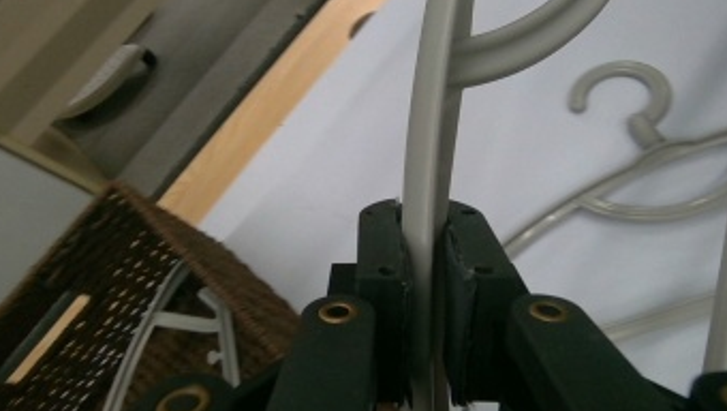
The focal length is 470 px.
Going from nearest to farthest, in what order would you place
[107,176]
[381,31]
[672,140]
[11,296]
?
[672,140]
[11,296]
[381,31]
[107,176]

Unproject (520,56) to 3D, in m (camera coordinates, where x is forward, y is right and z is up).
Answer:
(0.091, 0.031, 0.029)

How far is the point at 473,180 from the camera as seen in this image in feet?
1.134

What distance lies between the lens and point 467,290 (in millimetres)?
77

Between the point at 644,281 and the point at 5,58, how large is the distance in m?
1.371

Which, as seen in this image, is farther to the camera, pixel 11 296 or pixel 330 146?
pixel 330 146

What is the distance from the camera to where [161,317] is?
1.168ft

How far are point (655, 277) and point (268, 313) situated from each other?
22.8cm

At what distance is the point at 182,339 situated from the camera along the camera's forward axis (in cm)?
38.0

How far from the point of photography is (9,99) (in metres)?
1.149

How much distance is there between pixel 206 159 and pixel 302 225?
180mm

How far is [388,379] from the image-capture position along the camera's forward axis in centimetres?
8.0

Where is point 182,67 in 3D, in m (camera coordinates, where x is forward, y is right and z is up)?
(1.662, -0.642, 0.491)

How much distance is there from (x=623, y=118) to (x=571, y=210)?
0.262 feet

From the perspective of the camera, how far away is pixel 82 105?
162.7 cm

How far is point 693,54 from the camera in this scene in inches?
12.58

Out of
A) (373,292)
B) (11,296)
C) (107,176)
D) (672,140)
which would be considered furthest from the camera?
(107,176)

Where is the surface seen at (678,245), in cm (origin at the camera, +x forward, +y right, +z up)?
(27.2, 18.9, -2.4)

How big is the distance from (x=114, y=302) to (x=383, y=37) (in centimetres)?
33.4

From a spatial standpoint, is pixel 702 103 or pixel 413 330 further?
pixel 702 103

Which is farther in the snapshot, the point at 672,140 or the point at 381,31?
the point at 381,31

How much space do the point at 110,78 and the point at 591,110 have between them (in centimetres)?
170.9

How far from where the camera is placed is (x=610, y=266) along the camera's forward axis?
0.282 meters
